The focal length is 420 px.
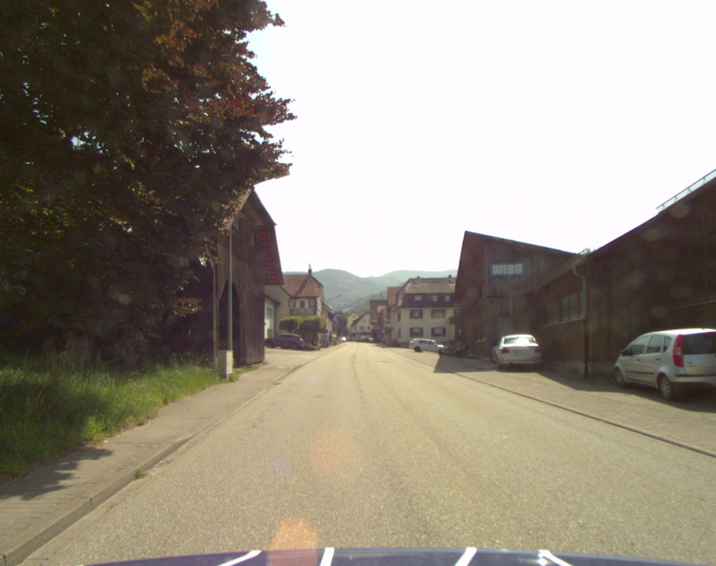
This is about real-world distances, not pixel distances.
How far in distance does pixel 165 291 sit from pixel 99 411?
2.55m

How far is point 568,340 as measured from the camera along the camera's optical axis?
17071 millimetres

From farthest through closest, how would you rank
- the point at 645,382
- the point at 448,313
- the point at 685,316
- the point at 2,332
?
the point at 448,313, the point at 2,332, the point at 685,316, the point at 645,382

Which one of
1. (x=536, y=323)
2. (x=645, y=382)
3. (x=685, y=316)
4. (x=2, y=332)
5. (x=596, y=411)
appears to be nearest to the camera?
(x=596, y=411)

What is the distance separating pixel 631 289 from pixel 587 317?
1.52m

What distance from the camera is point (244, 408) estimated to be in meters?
9.62

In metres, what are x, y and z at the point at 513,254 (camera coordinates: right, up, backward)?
(8.03, 1.36, -23.12)

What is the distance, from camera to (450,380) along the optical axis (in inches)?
614

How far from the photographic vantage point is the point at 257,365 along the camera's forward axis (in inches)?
809

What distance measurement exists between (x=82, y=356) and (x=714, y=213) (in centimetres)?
2013

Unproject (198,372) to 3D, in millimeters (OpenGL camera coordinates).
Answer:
(-5095, -2824, -12639)

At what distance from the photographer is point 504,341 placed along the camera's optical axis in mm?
18536

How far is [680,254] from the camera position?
1427 centimetres

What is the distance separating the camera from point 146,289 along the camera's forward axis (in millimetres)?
5986

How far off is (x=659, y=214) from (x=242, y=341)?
1580 cm

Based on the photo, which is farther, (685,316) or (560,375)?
(560,375)

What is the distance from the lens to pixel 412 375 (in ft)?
56.8

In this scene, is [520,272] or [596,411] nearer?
[596,411]

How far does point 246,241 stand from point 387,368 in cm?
899

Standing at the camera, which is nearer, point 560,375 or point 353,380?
point 353,380

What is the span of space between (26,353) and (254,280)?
9603mm

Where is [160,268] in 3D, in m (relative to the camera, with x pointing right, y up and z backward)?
(-2.67, 0.19, -5.51)

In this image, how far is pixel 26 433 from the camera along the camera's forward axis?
16.4 ft
